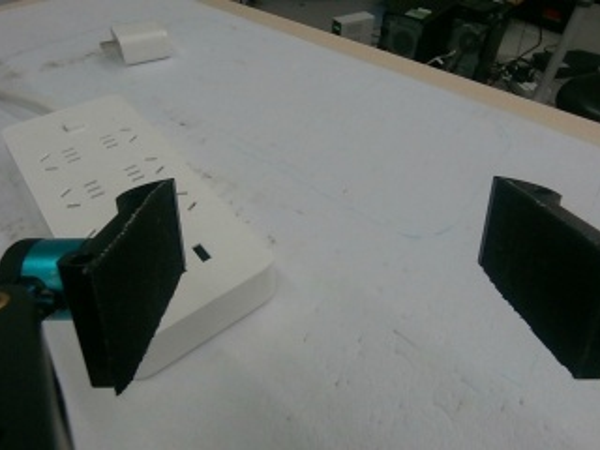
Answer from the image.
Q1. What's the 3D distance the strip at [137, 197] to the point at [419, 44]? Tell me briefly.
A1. Going straight from the strip at [137, 197] to the point at [419, 44] covers 158.1 cm.

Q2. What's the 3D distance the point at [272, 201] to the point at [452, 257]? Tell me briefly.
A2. Going straight from the point at [272, 201] to the point at [452, 257] covers 12.3 cm.

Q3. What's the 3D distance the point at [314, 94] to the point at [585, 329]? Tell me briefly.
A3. Going straight from the point at [314, 94] to the point at [585, 329] covers 34.2 cm.

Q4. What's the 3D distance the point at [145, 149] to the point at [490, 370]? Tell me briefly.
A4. Going straight from the point at [145, 149] to the point at [490, 370] covers 24.3 cm.

